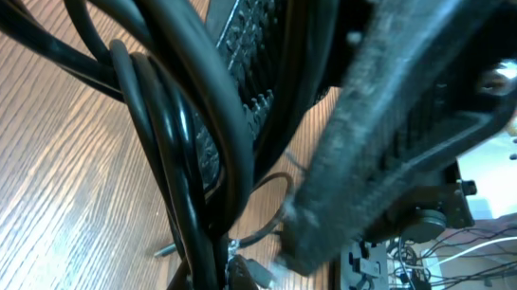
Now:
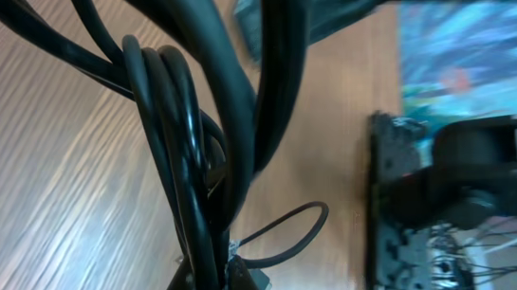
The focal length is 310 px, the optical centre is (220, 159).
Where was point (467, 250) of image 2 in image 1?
[424, 261]
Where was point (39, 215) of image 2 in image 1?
[1, 231]
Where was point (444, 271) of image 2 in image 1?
[404, 282]
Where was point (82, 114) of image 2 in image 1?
[50, 127]
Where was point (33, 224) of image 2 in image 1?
out of view
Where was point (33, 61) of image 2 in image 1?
[0, 71]
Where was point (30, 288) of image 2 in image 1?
out of view
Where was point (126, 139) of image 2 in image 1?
[96, 154]
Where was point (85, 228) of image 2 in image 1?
[51, 245]
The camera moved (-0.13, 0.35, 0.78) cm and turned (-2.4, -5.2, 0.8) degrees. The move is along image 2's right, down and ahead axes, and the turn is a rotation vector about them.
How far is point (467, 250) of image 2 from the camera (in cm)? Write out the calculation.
In image 1: (424, 261)
Lens distortion: small
Corrected for the turn = (424, 261) rotated by (2.4, 5.2, -0.8) degrees = (465, 250)
Disparity in x = 465 - 467 = -2 px, too small to triangulate
Depth: about 137.5 cm
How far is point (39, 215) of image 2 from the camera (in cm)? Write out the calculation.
In image 1: (1, 231)
Lens distortion: small
Corrected for the turn = (1, 231) rotated by (2.4, 5.2, -0.8) degrees = (43, 216)
Disparity in x = 43 - 39 = 4 px, too small to triangulate
Depth: about 30.3 cm
